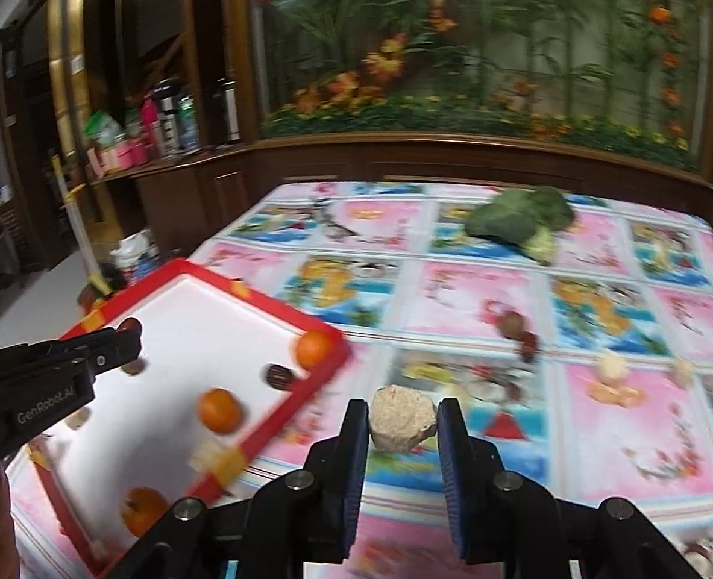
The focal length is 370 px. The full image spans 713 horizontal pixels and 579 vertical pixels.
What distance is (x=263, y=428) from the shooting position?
219mm

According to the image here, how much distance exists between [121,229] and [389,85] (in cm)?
155.6

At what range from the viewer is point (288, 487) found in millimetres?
70

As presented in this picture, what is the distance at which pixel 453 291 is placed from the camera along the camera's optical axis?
1.167 ft

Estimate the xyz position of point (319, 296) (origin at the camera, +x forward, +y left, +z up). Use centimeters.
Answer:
(37.2, 3.7, -0.7)

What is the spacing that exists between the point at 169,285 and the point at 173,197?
47.37 inches

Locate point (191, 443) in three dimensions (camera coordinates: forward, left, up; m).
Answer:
(0.226, 0.118, -0.104)

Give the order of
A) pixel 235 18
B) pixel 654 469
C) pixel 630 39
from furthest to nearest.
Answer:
1. pixel 235 18
2. pixel 630 39
3. pixel 654 469

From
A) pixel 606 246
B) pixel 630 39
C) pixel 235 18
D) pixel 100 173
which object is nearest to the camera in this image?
pixel 606 246

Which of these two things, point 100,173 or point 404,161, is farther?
point 100,173

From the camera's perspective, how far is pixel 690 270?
35.0cm

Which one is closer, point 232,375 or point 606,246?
point 232,375

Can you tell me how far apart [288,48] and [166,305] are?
3.986 ft

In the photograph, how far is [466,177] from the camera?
3.811ft

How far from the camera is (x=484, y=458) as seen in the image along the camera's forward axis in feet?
0.259

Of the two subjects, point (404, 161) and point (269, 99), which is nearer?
point (404, 161)

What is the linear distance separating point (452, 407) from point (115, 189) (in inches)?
82.89

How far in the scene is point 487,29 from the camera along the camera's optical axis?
0.935m

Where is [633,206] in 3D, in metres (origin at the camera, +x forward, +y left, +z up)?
(0.431, -0.405, 0.134)

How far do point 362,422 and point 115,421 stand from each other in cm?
24.8

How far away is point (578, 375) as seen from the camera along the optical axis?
0.803 ft

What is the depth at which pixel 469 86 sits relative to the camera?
1074 mm

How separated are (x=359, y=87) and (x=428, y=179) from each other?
40.8 cm
